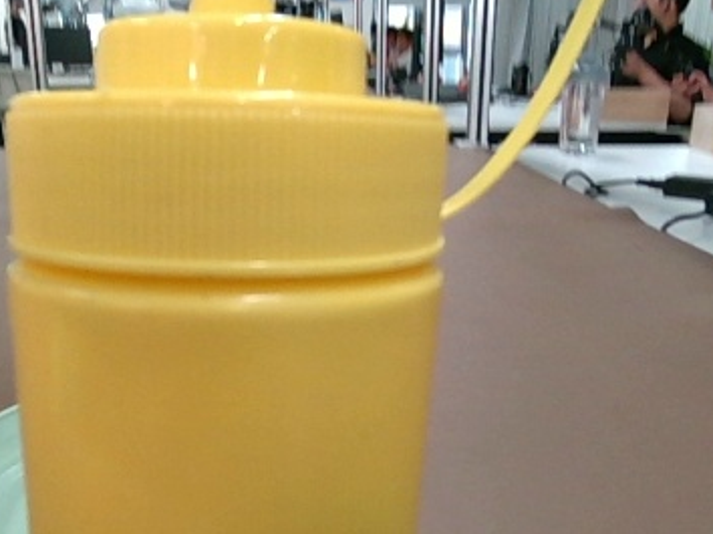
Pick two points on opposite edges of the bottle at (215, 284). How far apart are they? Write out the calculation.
Actual size: about 4.9 cm
Edges: (11, 284), (440, 284)
Apparent size = 440 - 11 = 429 px
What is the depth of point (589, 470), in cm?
38.7
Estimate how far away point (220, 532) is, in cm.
8.6
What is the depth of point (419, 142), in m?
0.086
